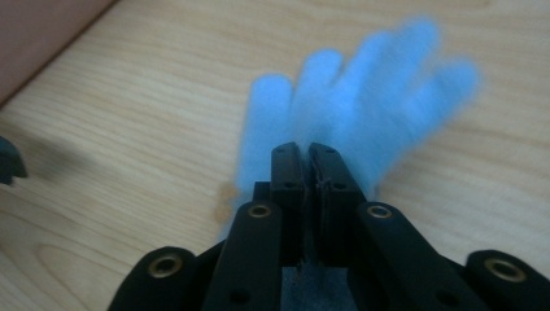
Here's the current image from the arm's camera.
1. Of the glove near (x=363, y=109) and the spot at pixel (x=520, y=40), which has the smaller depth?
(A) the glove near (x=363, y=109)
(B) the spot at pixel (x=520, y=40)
(A)
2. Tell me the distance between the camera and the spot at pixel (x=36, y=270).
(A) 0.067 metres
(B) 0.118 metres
(B)
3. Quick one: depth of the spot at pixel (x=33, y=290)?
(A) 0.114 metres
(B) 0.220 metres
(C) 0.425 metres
(A)
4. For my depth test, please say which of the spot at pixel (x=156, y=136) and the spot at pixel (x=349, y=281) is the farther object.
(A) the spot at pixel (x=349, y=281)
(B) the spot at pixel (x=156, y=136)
(B)
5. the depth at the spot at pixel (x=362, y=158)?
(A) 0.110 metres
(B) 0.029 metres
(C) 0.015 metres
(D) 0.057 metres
(A)
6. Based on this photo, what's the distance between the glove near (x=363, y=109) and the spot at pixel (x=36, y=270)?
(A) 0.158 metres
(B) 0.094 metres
(A)
